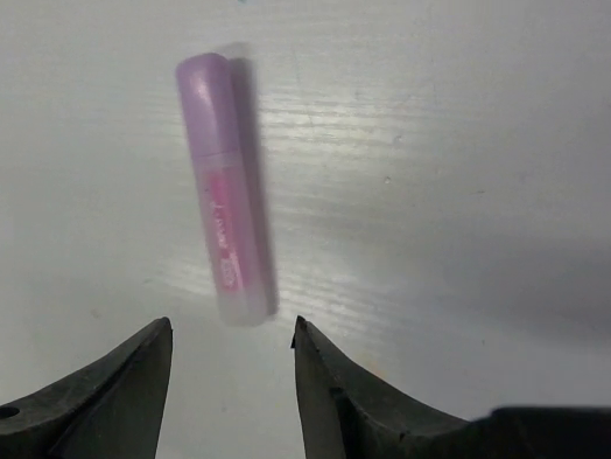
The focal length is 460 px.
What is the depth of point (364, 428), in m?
0.067
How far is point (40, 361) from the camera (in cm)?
31.1
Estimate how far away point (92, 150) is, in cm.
24.3
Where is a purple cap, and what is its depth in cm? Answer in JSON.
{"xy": [203, 75], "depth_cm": 18.5}
